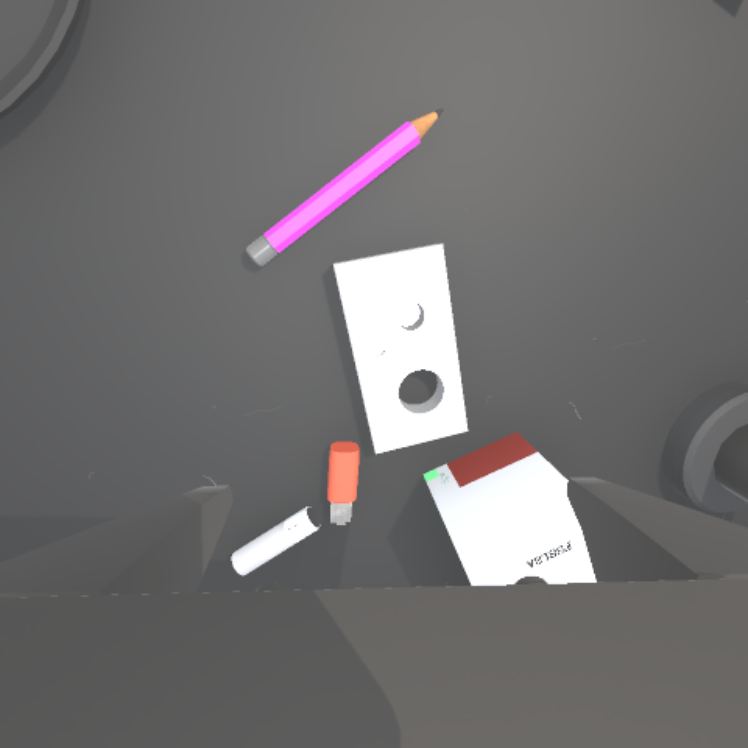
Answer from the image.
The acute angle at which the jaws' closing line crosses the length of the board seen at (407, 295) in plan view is 81 degrees.
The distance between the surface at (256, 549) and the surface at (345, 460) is 7.2 cm.
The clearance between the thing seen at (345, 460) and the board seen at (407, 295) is 0.8 cm.
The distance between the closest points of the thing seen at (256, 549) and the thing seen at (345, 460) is 0.7 cm.
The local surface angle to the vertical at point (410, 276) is 90 degrees.
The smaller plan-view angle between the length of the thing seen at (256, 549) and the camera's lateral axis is 32 degrees.
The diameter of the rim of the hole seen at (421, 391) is 2.5 cm.
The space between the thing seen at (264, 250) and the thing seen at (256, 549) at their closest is 13.4 cm.
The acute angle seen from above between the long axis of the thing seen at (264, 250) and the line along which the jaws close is 35 degrees.
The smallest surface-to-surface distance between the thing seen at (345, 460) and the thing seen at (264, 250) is 10.0 cm.
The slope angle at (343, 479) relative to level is 0 degrees.
